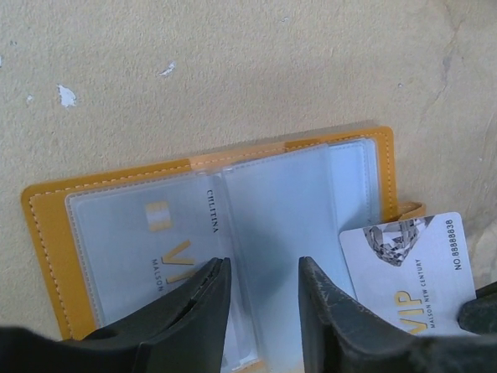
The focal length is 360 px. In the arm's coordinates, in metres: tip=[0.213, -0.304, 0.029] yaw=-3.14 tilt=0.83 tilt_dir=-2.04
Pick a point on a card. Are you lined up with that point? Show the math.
Card: at (408, 263)
Where the gripper would land if lowered vertically: (250, 257)
Error right in the picture ≈ 0.066 m
Error up in the picture ≈ -0.003 m
Picture right, in the arm's axes = (cos(yaw), sin(yaw)) = (cos(-3.14), sin(-3.14)) = (-1.000, -0.002)
Picture up, in the arm's axes = (-sin(yaw), cos(yaw)) = (0.002, -1.000)
Move = error right × picture right + error up × picture up = 0.066 × (-1.000, -0.002) + (-0.003) × (0.002, -1.000) = (-0.066, 0.003) m
New position = tip + move = (0.213, -0.304) + (-0.066, 0.003) = (0.147, -0.301) m
Distance to move = √((-0.066)² + 0.003²) = 0.066 m
Lined up (within 0.02 m)? 0.066 ≥ 0.02, so no
